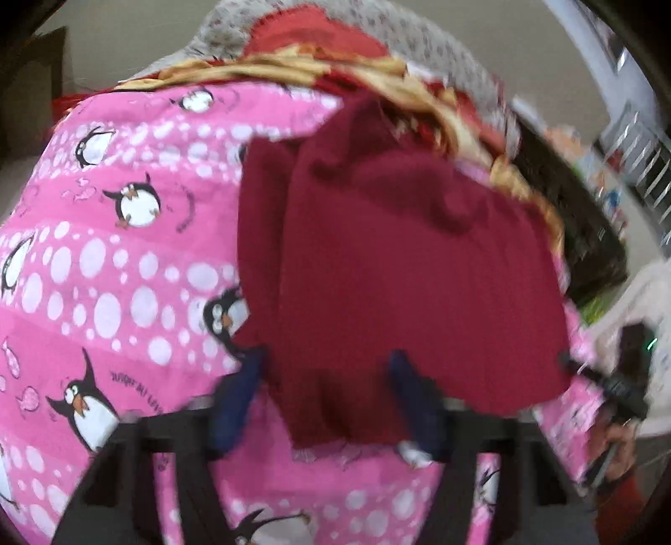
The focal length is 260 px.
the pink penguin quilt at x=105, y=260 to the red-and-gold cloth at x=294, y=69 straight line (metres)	0.29
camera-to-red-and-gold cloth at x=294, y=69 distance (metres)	0.23
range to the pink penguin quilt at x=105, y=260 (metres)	0.11
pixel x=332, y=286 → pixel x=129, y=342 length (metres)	0.12
